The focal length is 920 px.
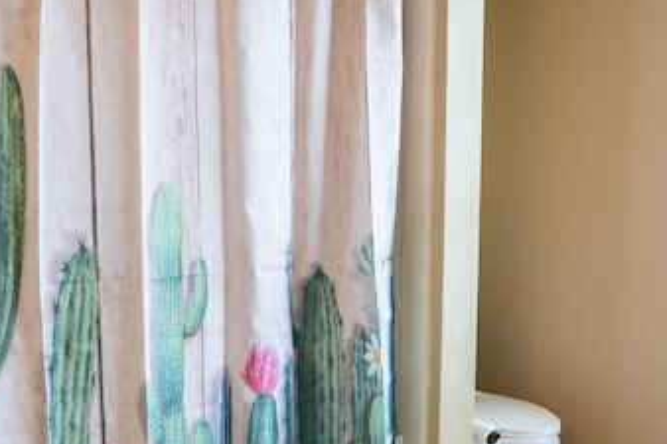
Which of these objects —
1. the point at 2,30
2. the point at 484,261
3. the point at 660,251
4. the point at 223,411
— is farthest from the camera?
the point at 484,261

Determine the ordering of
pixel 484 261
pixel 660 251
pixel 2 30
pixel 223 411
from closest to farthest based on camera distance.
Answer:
1. pixel 2 30
2. pixel 223 411
3. pixel 660 251
4. pixel 484 261

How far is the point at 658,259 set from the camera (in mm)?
2986

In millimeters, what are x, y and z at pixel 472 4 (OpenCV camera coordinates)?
(374, -584, 2476)

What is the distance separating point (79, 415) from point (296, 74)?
0.97 metres

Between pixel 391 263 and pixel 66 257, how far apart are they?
90cm

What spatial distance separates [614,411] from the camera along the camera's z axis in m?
3.14

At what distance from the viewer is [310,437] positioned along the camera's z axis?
7.93ft

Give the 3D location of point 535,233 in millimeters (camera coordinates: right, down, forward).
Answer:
(735, 43, 3346)

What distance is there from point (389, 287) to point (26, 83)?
1.07 m

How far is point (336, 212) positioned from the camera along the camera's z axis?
2391 mm

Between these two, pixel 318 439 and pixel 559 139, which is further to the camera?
pixel 559 139

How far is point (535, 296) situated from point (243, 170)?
61.3 inches

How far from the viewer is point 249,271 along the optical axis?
7.35 feet

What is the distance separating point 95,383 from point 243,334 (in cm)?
39

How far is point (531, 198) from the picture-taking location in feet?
11.0

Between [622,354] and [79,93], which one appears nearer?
[79,93]

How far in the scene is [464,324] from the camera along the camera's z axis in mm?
2552

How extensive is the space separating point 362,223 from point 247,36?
56 cm

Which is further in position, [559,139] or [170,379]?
[559,139]

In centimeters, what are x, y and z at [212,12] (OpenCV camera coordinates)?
(-29, -49, 216)

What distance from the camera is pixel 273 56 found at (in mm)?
2226

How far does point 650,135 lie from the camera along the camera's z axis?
9.82 feet
